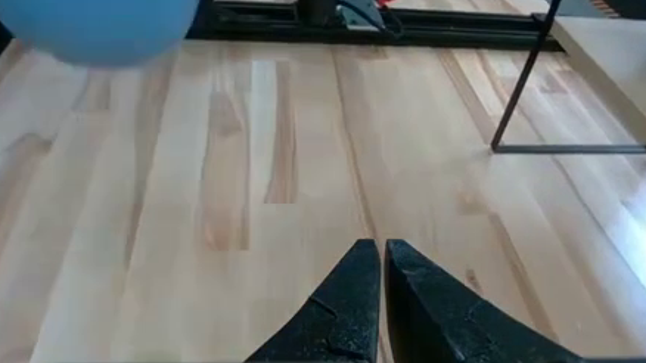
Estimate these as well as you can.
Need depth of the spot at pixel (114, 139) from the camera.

Its depth is about 17.7 inches.

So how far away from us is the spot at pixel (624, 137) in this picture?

It's 20.8 inches away.

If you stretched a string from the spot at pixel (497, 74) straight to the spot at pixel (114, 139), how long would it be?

They're about 17.9 inches apart.

